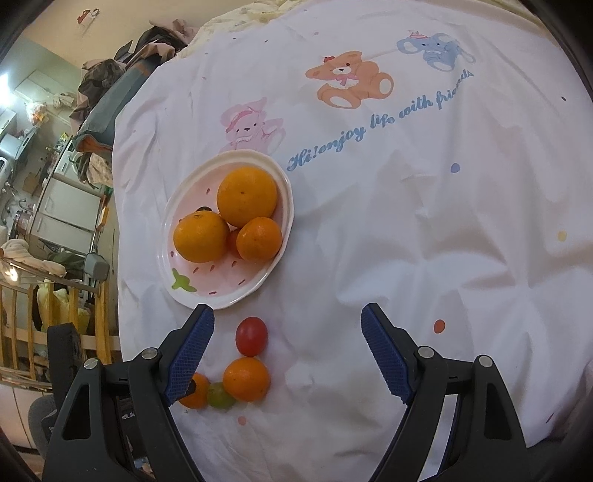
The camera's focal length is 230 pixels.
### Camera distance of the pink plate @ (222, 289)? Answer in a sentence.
The camera is separated from the pink plate @ (222, 289) by 9 inches.

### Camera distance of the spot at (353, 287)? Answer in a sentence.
The camera is separated from the spot at (353, 287) by 7 inches.

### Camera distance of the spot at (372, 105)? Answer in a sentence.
The camera is separated from the spot at (372, 105) by 9 inches.

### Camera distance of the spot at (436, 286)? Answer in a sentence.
The camera is separated from the spot at (436, 286) by 6 inches.

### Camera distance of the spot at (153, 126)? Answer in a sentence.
The camera is separated from the spot at (153, 126) by 17 inches.

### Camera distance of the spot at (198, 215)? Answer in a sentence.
The camera is separated from the spot at (198, 215) by 9 inches.

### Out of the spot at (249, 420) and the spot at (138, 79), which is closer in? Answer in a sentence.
The nearer to the camera, of the spot at (249, 420) and the spot at (138, 79), is the spot at (249, 420).

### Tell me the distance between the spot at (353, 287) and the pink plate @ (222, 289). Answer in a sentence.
The distance separating the spot at (353, 287) and the pink plate @ (222, 289) is roughly 5 inches.

